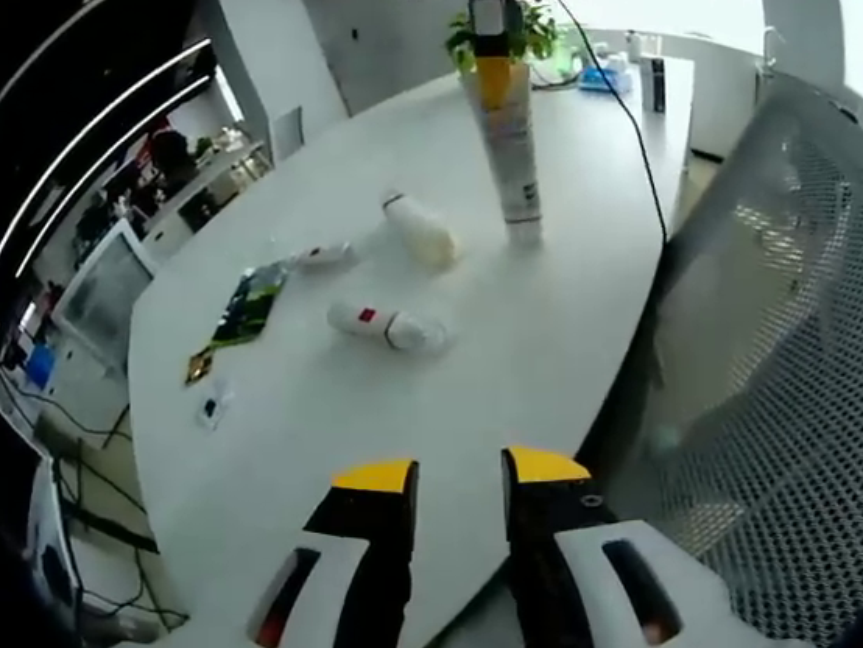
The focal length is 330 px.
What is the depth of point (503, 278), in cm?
32.3
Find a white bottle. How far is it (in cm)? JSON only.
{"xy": [430, 243], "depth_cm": 34.4}
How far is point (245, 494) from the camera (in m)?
0.221
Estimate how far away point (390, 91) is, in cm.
273.0
